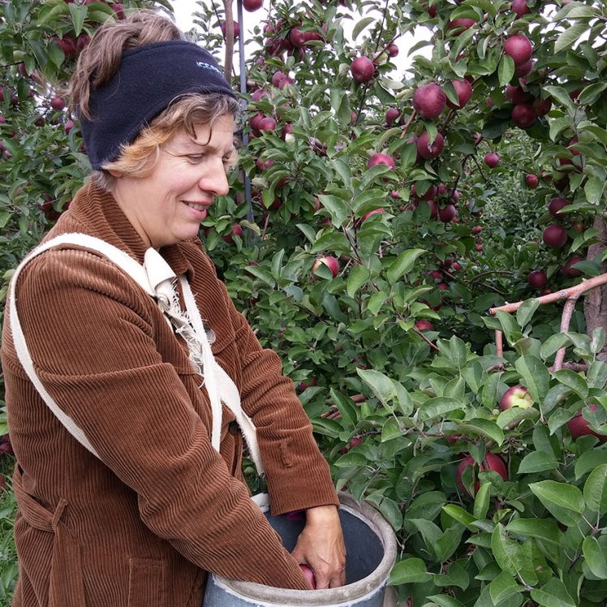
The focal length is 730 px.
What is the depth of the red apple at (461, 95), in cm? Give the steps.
Endpoints: (460, 79), (460, 108)
Physical span: about 6.6 cm
Apparent span = 108 - 79 = 29 px
Distance = focal length * physical span / apparent span = 730 * 6.6 / 29 = 166.1 cm
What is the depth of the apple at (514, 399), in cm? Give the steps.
Endpoints: (498, 402), (533, 402)
Physical span: about 5.6 cm
Apparent span = 533 - 498 = 35 px
Distance = focal length * physical span / apparent span = 730 * 5.6 / 35 = 116.8 cm
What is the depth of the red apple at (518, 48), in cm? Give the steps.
Endpoints: (508, 37), (528, 60)
Physical span: about 6.9 cm
Apparent span = sqrt((528 - 508)^2 + (60 - 37)^2) = 30 px
Distance = focal length * physical span / apparent span = 730 * 6.9 / 30 = 167.9 cm
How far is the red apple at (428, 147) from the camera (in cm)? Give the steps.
Endpoints: (416, 145), (444, 145)
Physical span: about 7.0 cm
Apparent span = 444 - 416 = 28 px
Distance = focal length * physical span / apparent span = 730 * 7.0 / 28 = 182.5 cm
